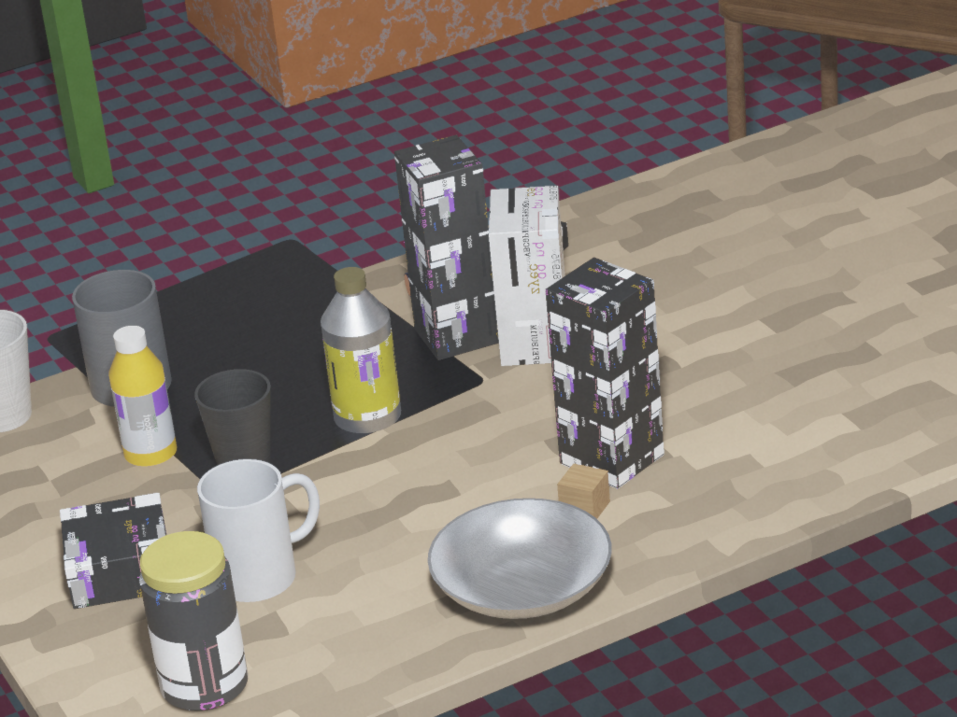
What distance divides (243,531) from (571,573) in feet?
0.975

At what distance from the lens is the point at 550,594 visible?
8.047 feet

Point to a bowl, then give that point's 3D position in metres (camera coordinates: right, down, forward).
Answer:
(520, 557), at (0.038, 0.182, 2.502)

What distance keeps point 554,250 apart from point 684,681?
1.027 metres

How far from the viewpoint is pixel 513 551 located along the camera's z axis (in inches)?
98.75

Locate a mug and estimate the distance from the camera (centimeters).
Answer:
(112,313), 271.5 centimeters

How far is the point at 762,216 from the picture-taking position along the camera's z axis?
9.806 ft

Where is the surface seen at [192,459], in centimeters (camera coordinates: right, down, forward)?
(-28.0, 9.9, 268.6)

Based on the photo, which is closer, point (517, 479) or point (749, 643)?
point (517, 479)

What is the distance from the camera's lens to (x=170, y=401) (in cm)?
277.7

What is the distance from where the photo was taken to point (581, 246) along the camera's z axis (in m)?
2.966

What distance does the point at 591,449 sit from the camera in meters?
2.584

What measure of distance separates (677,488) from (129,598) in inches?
20.45

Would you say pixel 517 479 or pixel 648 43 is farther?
pixel 648 43

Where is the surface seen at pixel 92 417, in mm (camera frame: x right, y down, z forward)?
(-388, 60, 2765)

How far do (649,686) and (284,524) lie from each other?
3.912 ft

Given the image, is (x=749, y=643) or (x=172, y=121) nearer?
(x=749, y=643)

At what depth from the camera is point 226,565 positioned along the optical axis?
7.628 ft

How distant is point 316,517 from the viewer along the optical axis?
2521 mm
